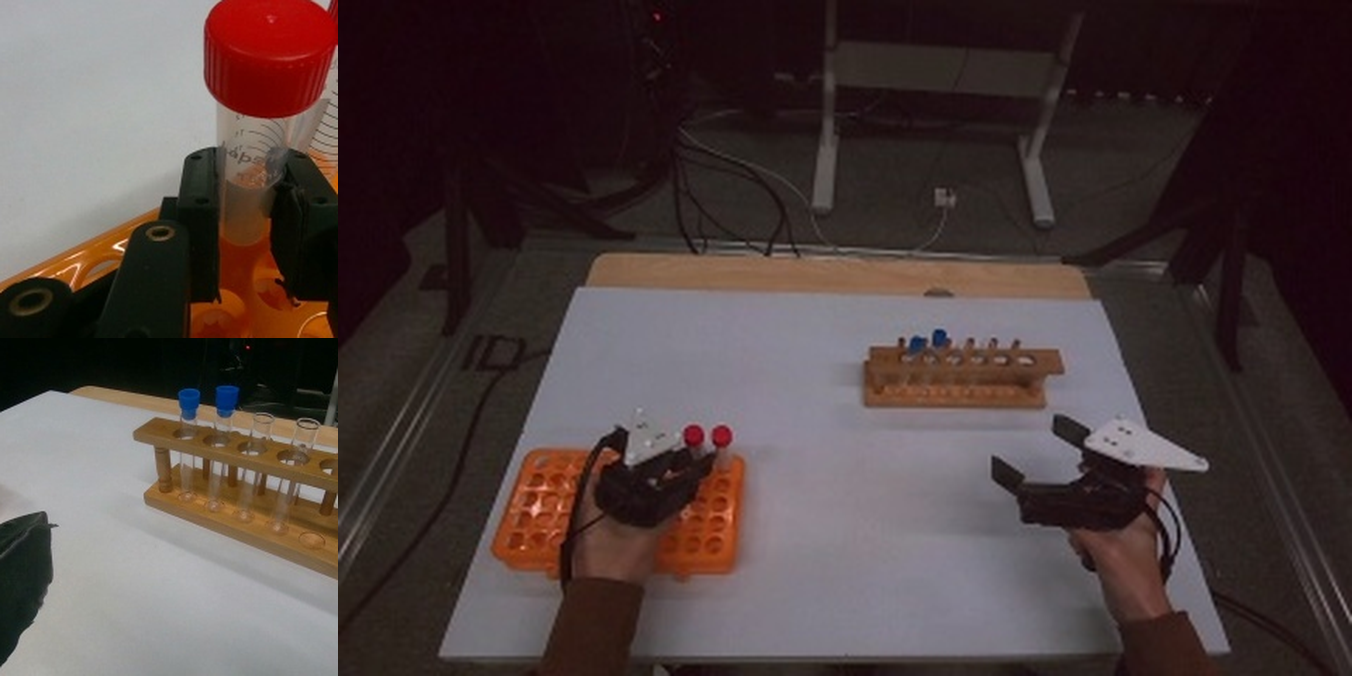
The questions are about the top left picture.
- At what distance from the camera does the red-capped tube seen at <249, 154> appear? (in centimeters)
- 6 centimeters.
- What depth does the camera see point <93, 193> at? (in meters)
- 0.18 meters.
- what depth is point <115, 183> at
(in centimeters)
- 18 centimeters.
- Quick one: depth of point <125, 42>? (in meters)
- 0.24 meters.
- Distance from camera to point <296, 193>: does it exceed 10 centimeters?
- No.
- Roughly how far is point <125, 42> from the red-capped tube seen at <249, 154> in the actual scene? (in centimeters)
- 20 centimeters.
